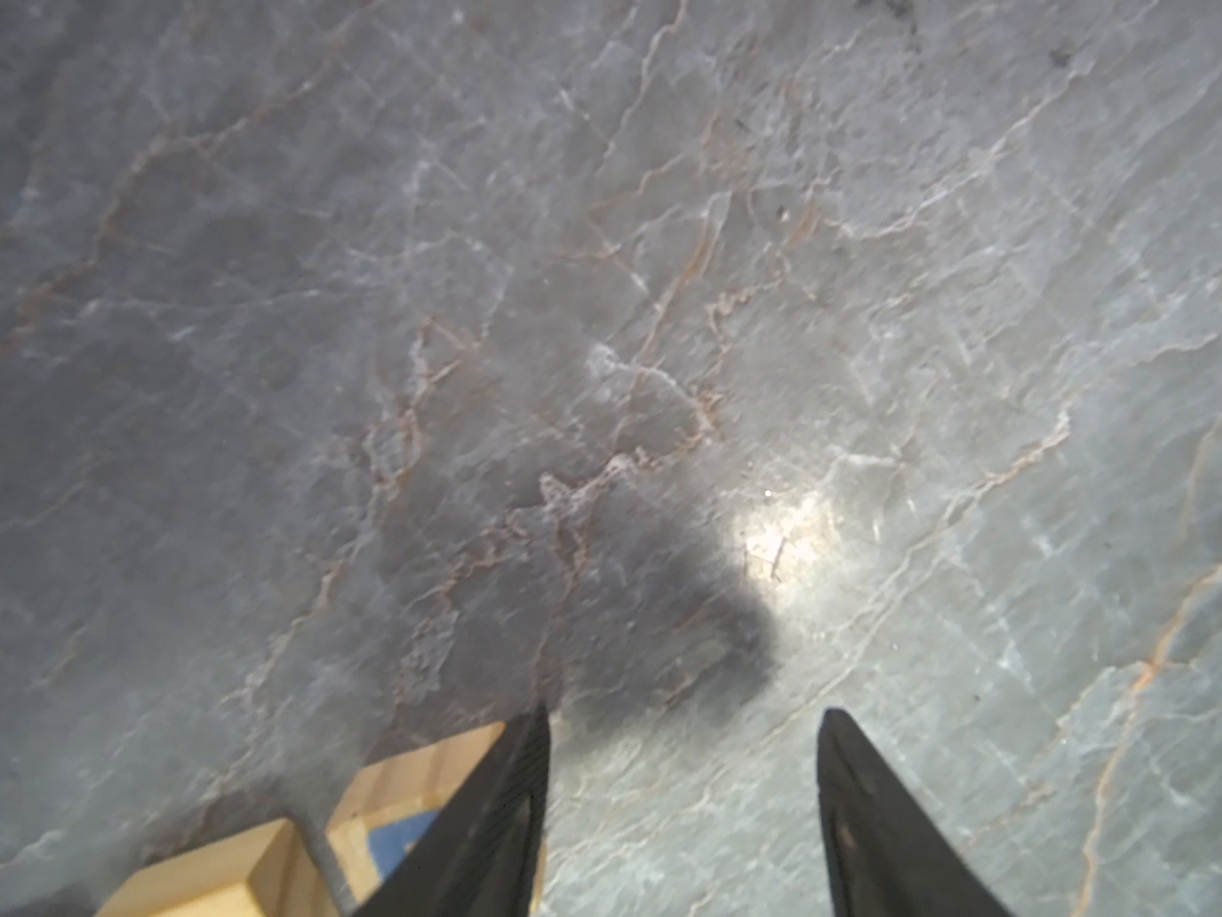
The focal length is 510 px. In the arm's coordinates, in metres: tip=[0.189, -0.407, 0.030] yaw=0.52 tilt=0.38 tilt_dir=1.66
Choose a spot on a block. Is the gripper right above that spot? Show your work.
Block: at (253, 873)
Spot straight below the gripper: (656, 702)
Offset right in the image ≈ -0.073 m
Offset up in the image ≈ -0.016 m
Image right, in the arm's axes = (cos(yaw), sin(yaw)) = (cos(0.52), sin(0.52)) = (0.868, 0.497)
Image up, in the arm's axes = (-sin(yaw), cos(yaw)) = (-0.497, 0.868)
Move = offset right × image right + offset up × image up = -0.073 × (0.868, 0.497) + (-0.016) × (-0.497, 0.868) = (-0.055, -0.050) m
Goal = tip + move = (0.189, -0.407) + (-0.055, -0.050) = (0.134, -0.457) m
Distance to move = √((-0.055)² + (-0.050)²) = 0.074 m
Lined up (within 0.02 m)? 0.074 ≥ 0.02, so no
